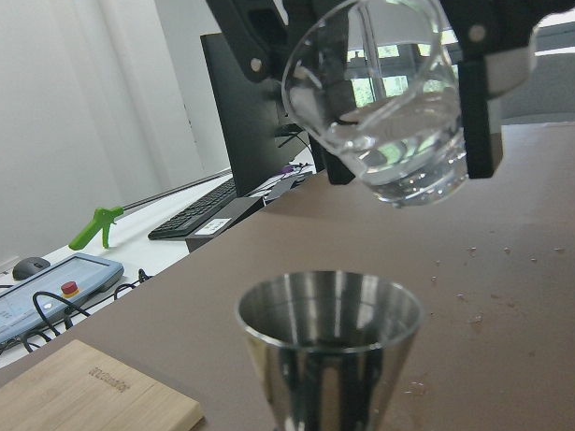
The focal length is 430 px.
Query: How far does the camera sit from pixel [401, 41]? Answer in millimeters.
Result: The depth of pixel [401, 41] is 125 millimeters.
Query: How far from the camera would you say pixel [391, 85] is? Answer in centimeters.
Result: From the lens, pixel [391, 85] is about 12.8 centimeters away.
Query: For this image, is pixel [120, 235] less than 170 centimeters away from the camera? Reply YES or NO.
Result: YES
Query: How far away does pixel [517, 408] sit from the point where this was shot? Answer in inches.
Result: The range from the camera to pixel [517, 408] is 13.3 inches.
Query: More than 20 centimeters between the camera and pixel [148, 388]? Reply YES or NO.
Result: YES
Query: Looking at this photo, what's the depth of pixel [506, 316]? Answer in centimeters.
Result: Pixel [506, 316] sits 43.8 centimeters from the camera.
